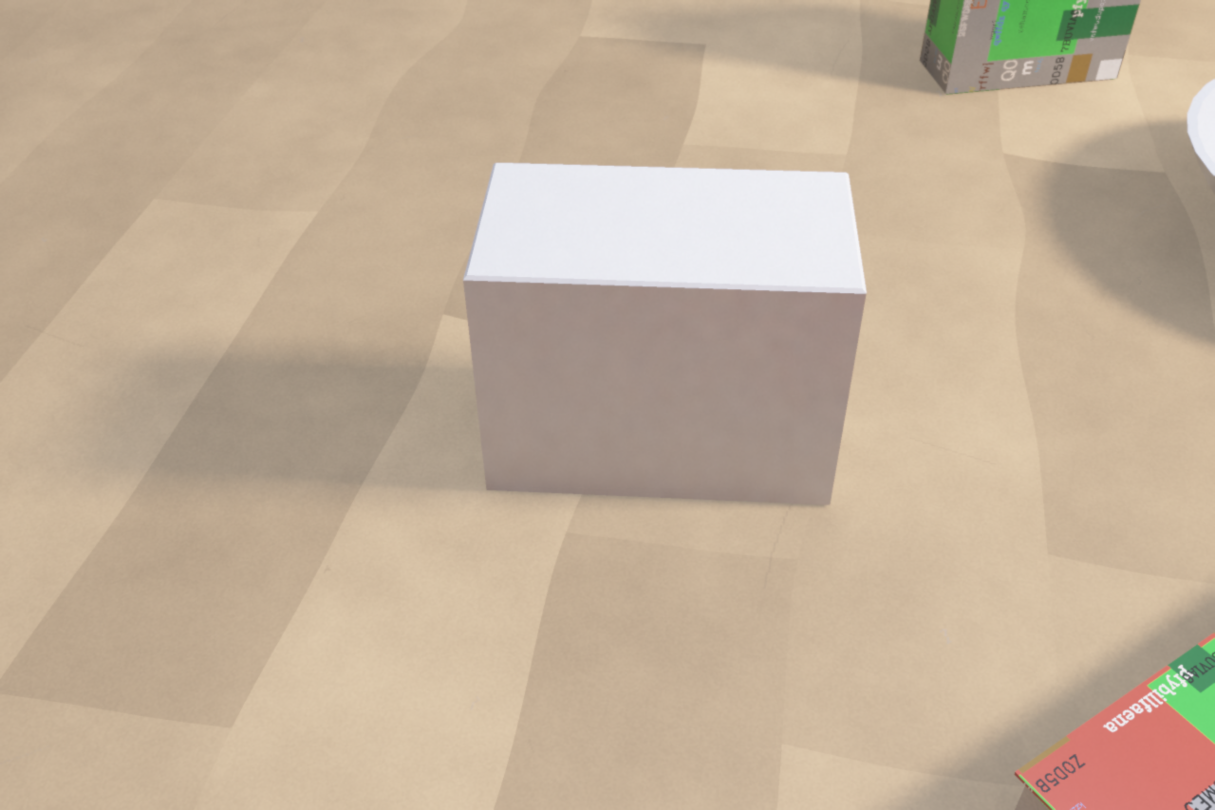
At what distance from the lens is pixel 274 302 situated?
36.0 cm

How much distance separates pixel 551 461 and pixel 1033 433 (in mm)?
128

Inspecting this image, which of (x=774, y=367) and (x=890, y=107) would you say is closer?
(x=774, y=367)

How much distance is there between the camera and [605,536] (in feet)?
0.951

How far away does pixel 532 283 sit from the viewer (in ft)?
0.839

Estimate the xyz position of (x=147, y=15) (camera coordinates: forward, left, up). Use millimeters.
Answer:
(508, 195, 166)

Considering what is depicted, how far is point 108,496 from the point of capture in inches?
11.85

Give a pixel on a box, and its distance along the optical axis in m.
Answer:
(663, 330), 0.262 m

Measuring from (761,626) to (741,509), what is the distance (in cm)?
3.6

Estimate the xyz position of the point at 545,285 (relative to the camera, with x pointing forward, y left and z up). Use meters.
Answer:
(0.256, 0.013, 0.026)

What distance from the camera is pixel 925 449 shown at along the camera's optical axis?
12.25 inches

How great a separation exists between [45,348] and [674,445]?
0.189 meters

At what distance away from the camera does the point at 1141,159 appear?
0.416 meters

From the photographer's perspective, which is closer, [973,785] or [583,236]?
[973,785]

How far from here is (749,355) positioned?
0.265 m

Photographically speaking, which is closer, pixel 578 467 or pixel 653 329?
pixel 653 329

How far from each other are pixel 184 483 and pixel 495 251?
0.352 ft

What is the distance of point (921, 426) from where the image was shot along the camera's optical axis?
12.50 inches
